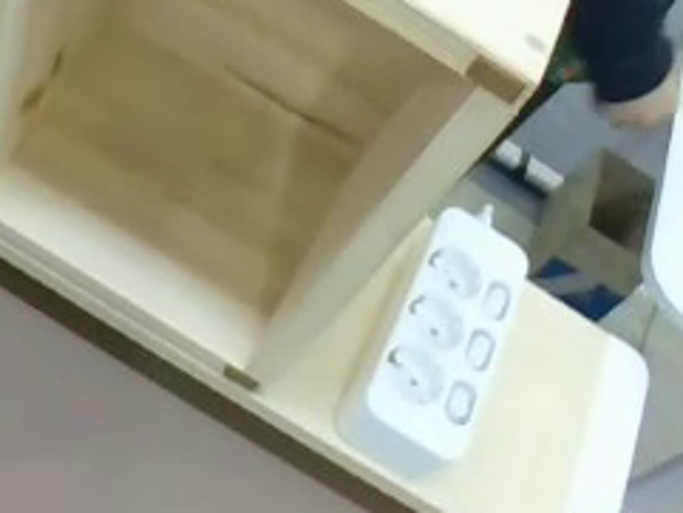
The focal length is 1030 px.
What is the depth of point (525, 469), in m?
0.632
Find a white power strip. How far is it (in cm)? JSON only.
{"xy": [420, 392], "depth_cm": 57.8}
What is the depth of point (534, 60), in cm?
35.9
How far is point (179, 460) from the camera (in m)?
0.608
